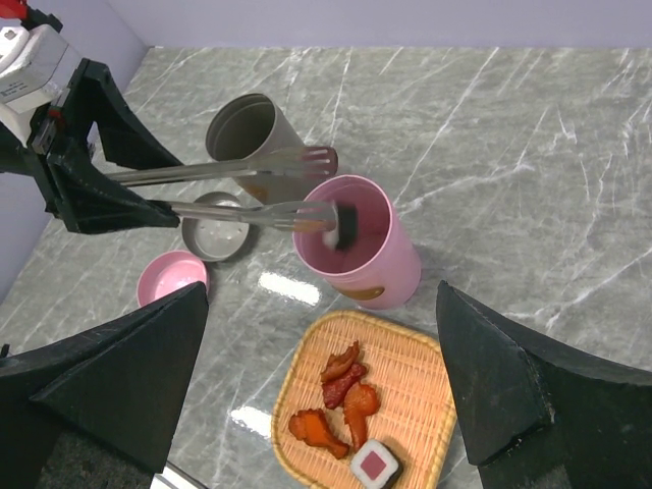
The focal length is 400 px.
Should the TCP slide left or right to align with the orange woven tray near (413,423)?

right

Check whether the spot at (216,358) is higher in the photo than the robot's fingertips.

nope

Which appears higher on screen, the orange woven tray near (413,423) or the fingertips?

the fingertips

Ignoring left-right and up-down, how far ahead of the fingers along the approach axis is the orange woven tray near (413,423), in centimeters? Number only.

4.6

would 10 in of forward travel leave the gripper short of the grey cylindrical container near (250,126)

yep

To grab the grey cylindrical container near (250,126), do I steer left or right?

left

